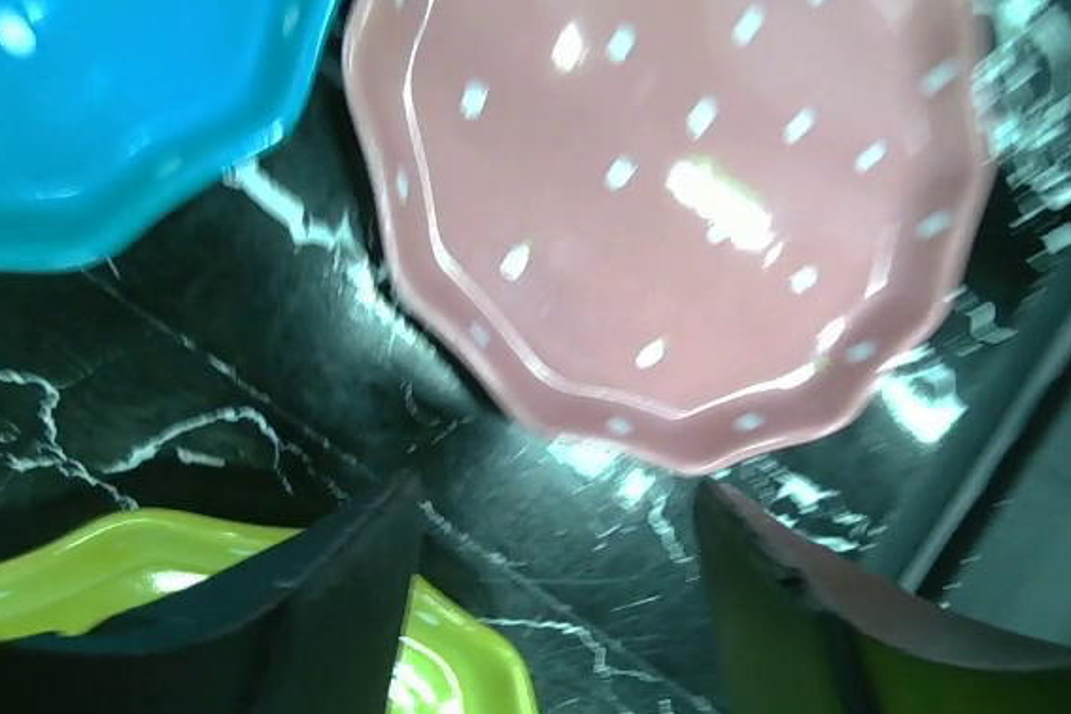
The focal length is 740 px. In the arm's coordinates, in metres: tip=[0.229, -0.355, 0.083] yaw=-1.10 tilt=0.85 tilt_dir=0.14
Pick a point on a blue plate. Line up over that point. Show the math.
Blue plate: pixel (135, 67)
Going straight down, the gripper lands at: (475, 448)
Error right in the picture ≈ -0.083 m
Error up in the picture ≈ 0.093 m
Picture right, in the arm's axes = (cos(yaw), sin(yaw)) = (cos(-1.10), sin(-1.10)) = (0.454, -0.891)
Picture up, in the arm's axes = (-sin(yaw), cos(yaw)) = (0.891, 0.454)
Move = error right · picture right + error up · picture up = -0.083 · (0.454, -0.891) + 0.093 · (0.891, 0.454) = (0.045, 0.116) m
Goal = tip + move = (0.229, -0.355) + (0.045, 0.116) = (0.274, -0.239) m
Distance to move = √(0.045² + 0.116²) = 0.124 m
Lined up to begin with (within 0.02 m)? 0.124 ≥ 0.02, so no
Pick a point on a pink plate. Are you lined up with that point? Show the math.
Pink plate: pixel (684, 174)
Going straight down, the gripper lands at: (475, 448)
Error right in the picture ≈ 0.058 m
Error up in the picture ≈ 0.081 m
Picture right, in the arm's axes = (cos(yaw), sin(yaw)) = (cos(-1.10), sin(-1.10)) = (0.454, -0.891)
Picture up, in the arm's axes = (-sin(yaw), cos(yaw)) = (0.891, 0.454)
Move = error right · picture right + error up · picture up = 0.058 · (0.454, -0.891) + 0.081 · (0.891, 0.454) = (0.099, -0.015) m
Goal = tip + move = (0.229, -0.355) + (0.099, -0.015) = (0.328, -0.370) m
Distance to move = √(0.099² + (-0.015)²) = 0.100 m
Lined up (within 0.02 m)? 0.100 ≥ 0.02, so no
